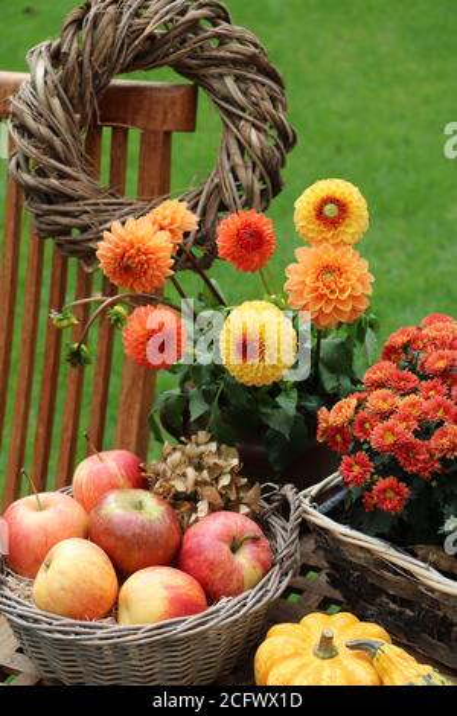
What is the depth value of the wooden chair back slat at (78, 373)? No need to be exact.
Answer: About 86 inches
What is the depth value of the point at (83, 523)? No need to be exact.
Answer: About 68 inches
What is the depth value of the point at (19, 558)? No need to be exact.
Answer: About 67 inches
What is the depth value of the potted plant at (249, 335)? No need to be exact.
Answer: About 70 inches
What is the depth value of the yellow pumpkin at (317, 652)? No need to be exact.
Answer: About 63 inches
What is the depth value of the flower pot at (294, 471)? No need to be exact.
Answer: About 76 inches
